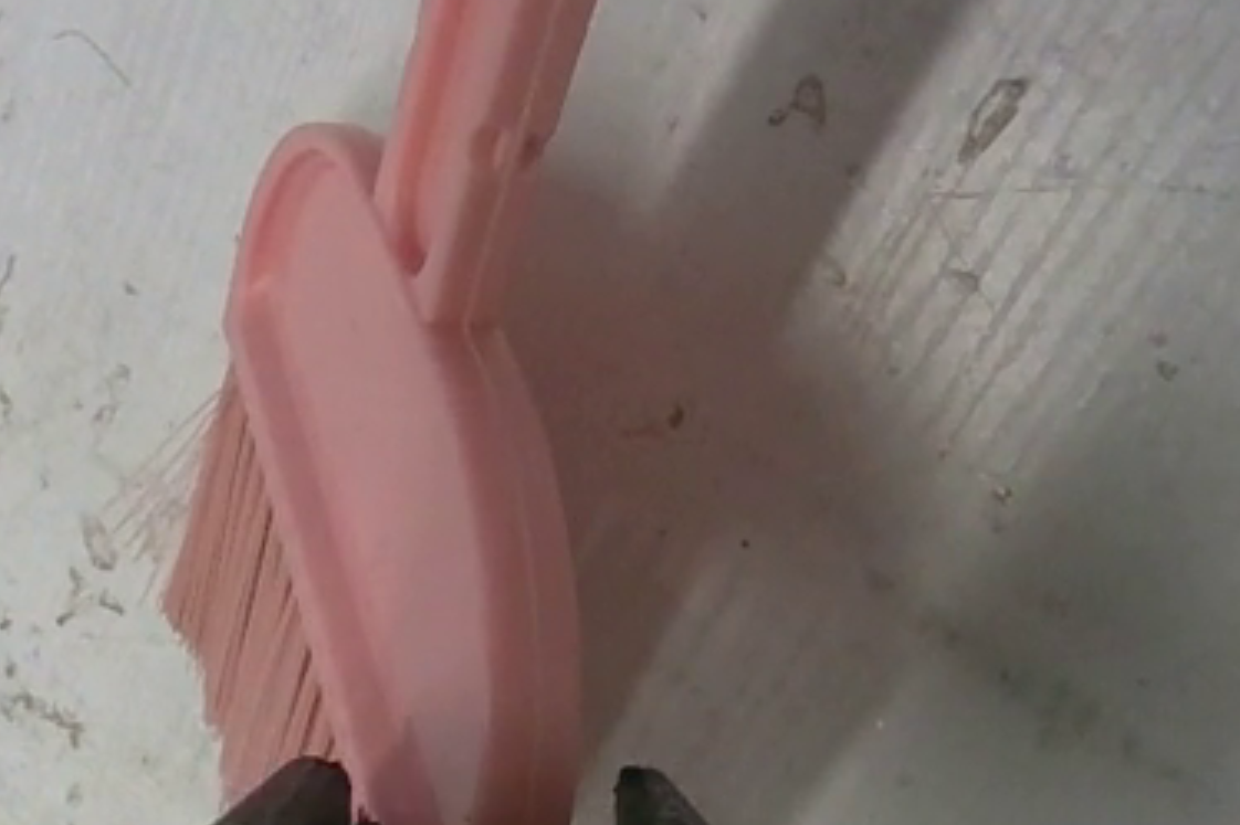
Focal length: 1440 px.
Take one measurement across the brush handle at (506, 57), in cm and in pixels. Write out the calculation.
Actual span ≈ 1.5 cm
Edge pixels: (418, 29), (569, 78)
Span in the image = √((569 - 418)² + (78 - 29)²) = 159 px
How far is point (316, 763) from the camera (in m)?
0.138
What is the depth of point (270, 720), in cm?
23.6
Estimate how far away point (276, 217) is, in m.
0.186
